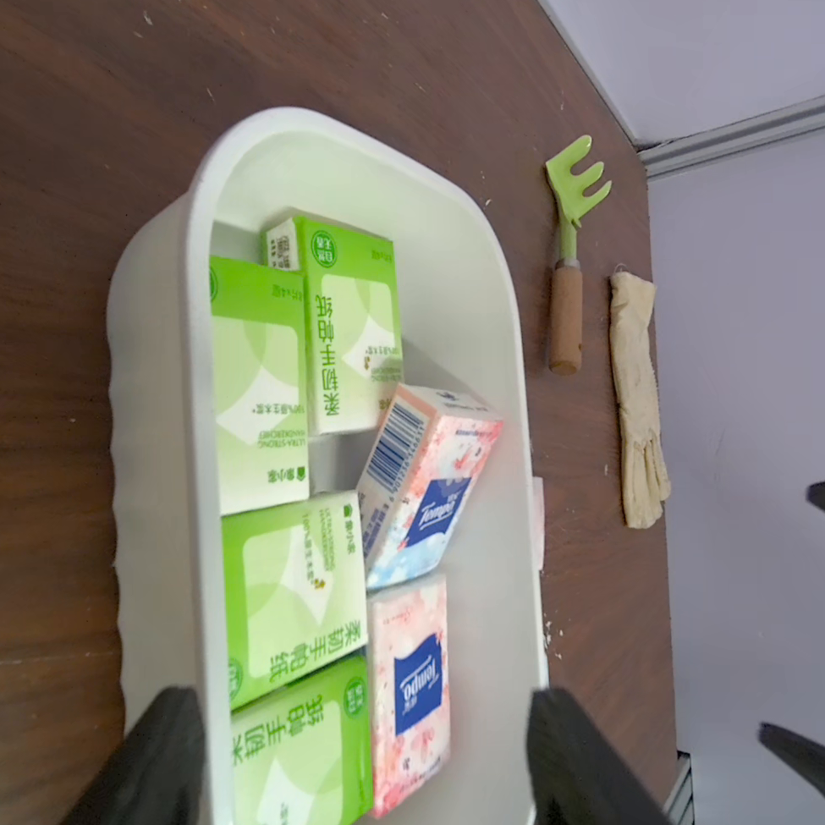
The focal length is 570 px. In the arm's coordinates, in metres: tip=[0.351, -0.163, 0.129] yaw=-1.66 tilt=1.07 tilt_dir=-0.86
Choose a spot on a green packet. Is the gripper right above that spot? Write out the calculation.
Green packet: pixel (290, 550)
Spot straight below the gripper: (215, 649)
Error right in the image: about 0.050 m
Error up in the image: about 0.014 m
Image right, in the arm's axes = (cos(yaw), sin(yaw)) = (cos(-1.66), sin(-1.66)) = (-0.089, -0.996)
Image up, in the arm's axes = (-sin(yaw), cos(yaw)) = (0.996, -0.089)
Move = error right * image right + error up * image up = 0.050 * (-0.089, -0.996) + 0.014 * (0.996, -0.089) = (0.009, -0.051) m
New position = tip + move = (0.351, -0.163) + (0.009, -0.051) = (0.360, -0.214) m
Length of the move = sqrt(0.009^2 + (-0.051)^2) = 0.052 m
Lined up (within 0.02 m)? 0.052 >= 0.02, so no
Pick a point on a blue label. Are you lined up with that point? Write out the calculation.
Blue label: pixel (420, 669)
Spot straight below the gripper: (215, 649)
Error right in the image: about 0.125 m
Error up in the image: about -0.034 m
Image right, in the arm's axes = (cos(yaw), sin(yaw)) = (cos(-1.66), sin(-1.66)) = (-0.089, -0.996)
Image up, in the arm's axes = (-sin(yaw), cos(yaw)) = (0.996, -0.089)
Move = error right * image right + error up * image up = 0.125 * (-0.089, -0.996) + (-0.034) * (0.996, -0.089) = (-0.045, -0.121) m
New position = tip + move = (0.351, -0.163) + (-0.045, -0.121) = (0.306, -0.284) m
Length of the move = sqrt((-0.045)^2 + (-0.121)^2) = 0.129 m
Lined up (within 0.02 m)? 0.129 >= 0.02, so no
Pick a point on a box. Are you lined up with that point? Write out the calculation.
Box: pixel (347, 261)
Spot straight below the gripper: (215, 649)
Error right in the image: about 0.071 m
Error up in the image: about 0.111 m
Image right, in the arm's axes = (cos(yaw), sin(yaw)) = (cos(-1.66), sin(-1.66)) = (-0.089, -0.996)
Image up, in the arm's axes = (-sin(yaw), cos(yaw)) = (0.996, -0.089)
Move = error right * image right + error up * image up = 0.071 * (-0.089, -0.996) + 0.111 * (0.996, -0.089) = (0.104, -0.081) m
New position = tip + move = (0.351, -0.163) + (0.104, -0.081) = (0.455, -0.244) m
Length of the move = sqrt(0.104^2 + (-0.081)^2) = 0.132 m
Lined up (within 0.02 m)? 0.132 >= 0.02, so no
